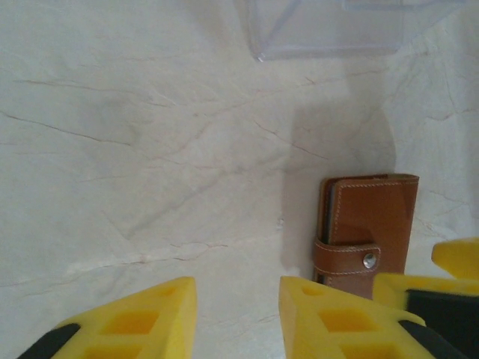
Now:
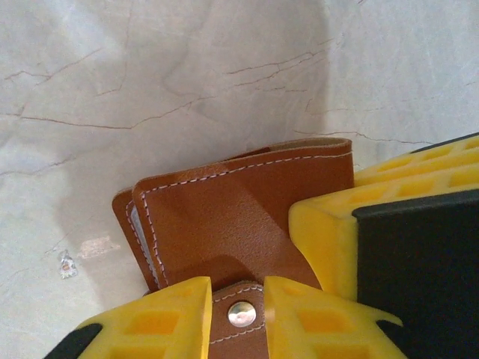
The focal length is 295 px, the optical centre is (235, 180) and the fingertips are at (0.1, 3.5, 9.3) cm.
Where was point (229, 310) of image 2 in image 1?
[364, 256]
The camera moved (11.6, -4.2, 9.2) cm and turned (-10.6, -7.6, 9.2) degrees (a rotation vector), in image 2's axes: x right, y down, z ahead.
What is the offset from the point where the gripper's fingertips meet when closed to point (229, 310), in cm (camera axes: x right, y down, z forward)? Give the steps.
In image 1: (364, 256)
Lens distortion: small
With the camera's turn undone = (364, 256) rotated by (10.6, 7.6, -9.2) degrees = (417, 178)
Disparity in x = 417 - 229 = 188 px
Pixels from centre = 417 - 235 = 182 px
Depth = (focal length * move right - pixels from centre * move ahead) / disparity = (295 * 11.6 - 182 * 9.2) / 188 = (3422 - 1674.4) / 188 = 1747.6 / 188 = 9.3 cm
Right of the camera = (x - centre x) * depth / focal length = (229 - 235) * 9.3 / 295 = -0.2 cm
Down from the camera = (y - centre y) * depth / focal length = (310 - 180) * 9.3 / 295 = 4.1 cm
Offset = (right, down, depth) - fingertips = (-0.2, 4.1, 9.3) - (0.1, 3.5, 9.3) = (-0.3, 0.6, 0.0) cm
Between the fingers? yes
